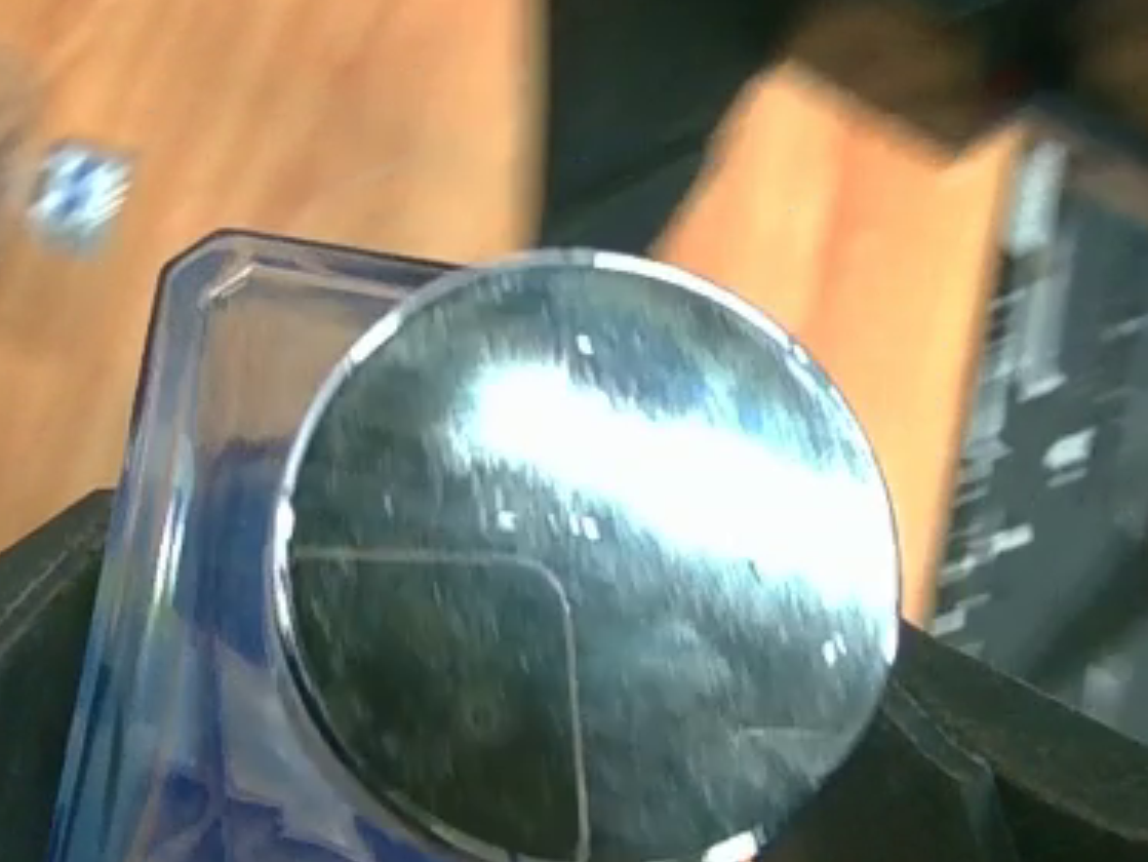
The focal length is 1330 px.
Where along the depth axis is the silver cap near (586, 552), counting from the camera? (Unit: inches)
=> 3.4 in.
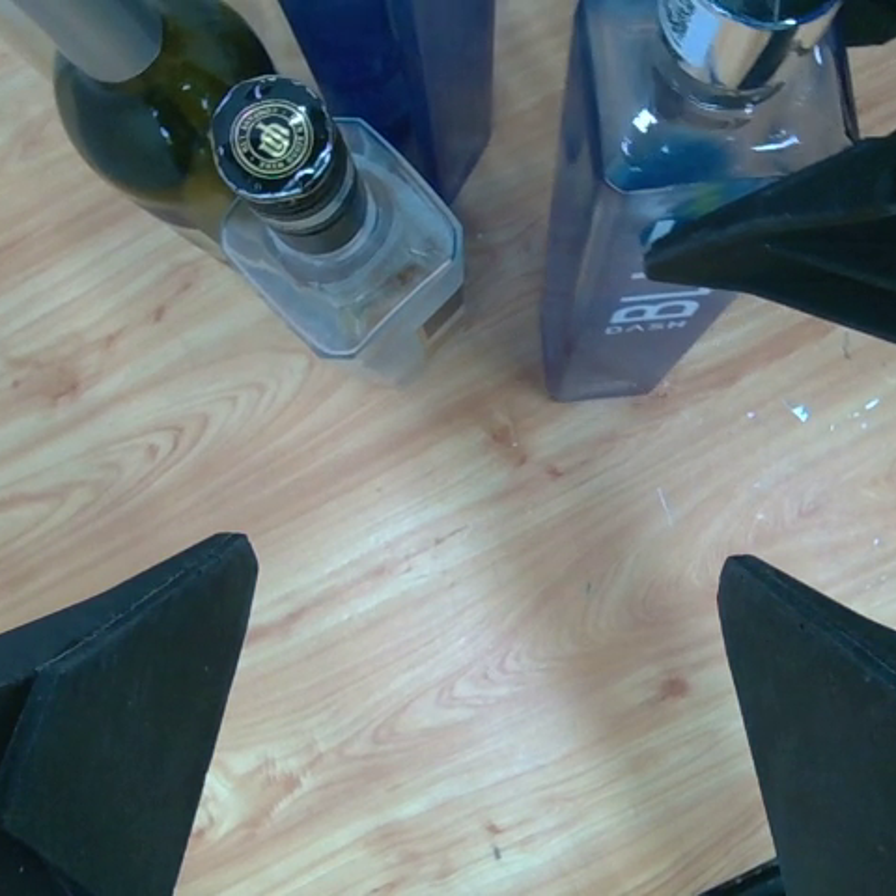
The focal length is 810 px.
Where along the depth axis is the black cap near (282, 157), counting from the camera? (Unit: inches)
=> 7.1 in.
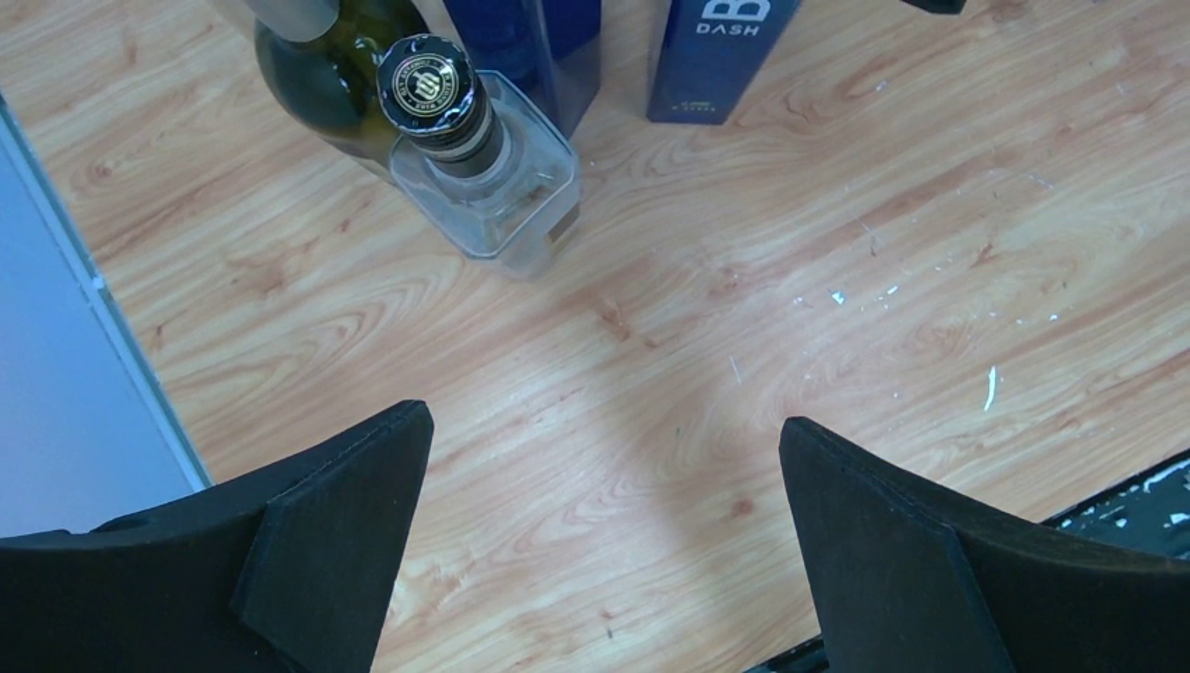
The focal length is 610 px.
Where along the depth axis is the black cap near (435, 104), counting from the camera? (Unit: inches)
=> 6.7 in.
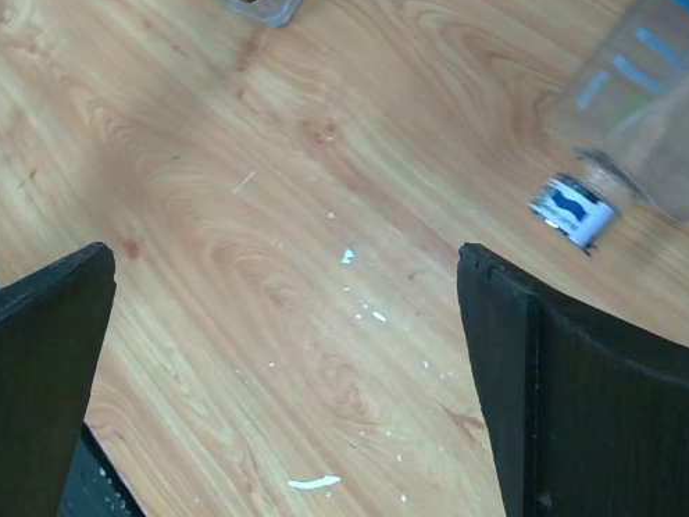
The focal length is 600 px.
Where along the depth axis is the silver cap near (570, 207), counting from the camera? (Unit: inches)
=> 9.8 in.
